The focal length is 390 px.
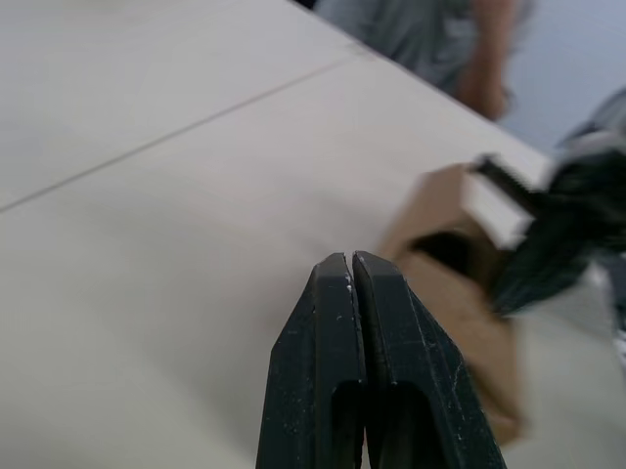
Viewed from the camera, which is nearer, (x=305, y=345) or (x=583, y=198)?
(x=305, y=345)

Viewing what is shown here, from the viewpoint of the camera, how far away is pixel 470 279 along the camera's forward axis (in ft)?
0.544

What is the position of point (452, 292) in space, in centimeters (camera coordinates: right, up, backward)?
(5.5, -2.4, -15.1)

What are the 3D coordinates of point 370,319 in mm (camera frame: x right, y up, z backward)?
(10, -16, -68)

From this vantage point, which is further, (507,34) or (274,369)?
(507,34)

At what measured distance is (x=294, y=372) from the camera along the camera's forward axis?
0.061m

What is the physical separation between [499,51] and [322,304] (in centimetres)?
89.4

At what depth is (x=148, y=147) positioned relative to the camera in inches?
10.41

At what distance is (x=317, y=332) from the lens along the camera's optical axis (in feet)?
0.212

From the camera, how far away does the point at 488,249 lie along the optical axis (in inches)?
6.84

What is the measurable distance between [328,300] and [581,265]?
0.492 ft

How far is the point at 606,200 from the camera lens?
0.551ft

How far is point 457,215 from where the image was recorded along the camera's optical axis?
16.6 cm

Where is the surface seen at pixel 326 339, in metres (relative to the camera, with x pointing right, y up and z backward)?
(0.002, -0.018, -0.063)

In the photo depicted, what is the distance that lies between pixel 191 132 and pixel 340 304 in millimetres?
260

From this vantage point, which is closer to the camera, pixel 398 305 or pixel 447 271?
pixel 398 305

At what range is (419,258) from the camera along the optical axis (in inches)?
6.09

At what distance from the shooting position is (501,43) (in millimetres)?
780

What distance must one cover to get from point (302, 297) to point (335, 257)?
0.67 inches

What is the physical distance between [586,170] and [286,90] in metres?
0.302

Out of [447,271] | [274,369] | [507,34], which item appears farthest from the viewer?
[507,34]

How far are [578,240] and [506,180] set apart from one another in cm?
4.9

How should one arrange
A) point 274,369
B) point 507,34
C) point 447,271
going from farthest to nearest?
point 507,34
point 447,271
point 274,369
